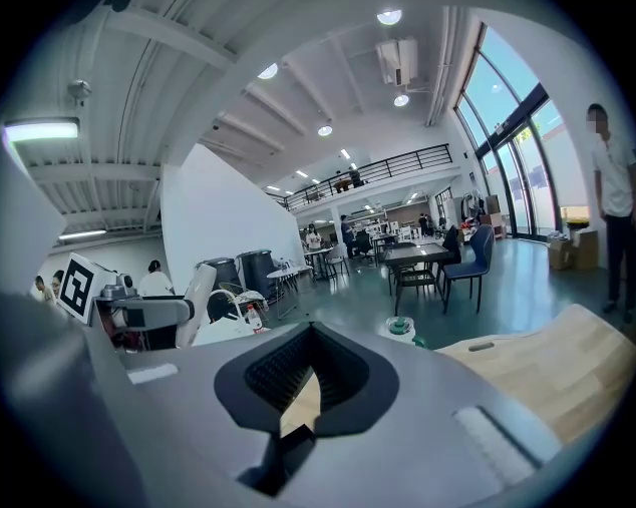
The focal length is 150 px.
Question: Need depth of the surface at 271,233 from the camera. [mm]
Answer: 3715 millimeters

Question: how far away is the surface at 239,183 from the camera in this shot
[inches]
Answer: 118.5 inches

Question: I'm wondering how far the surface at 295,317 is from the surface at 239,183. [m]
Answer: 3.031 meters

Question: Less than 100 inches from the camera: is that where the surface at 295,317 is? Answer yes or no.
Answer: yes

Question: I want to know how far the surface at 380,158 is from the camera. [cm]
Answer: 512.4 centimeters

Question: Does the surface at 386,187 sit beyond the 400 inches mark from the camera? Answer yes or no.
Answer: no

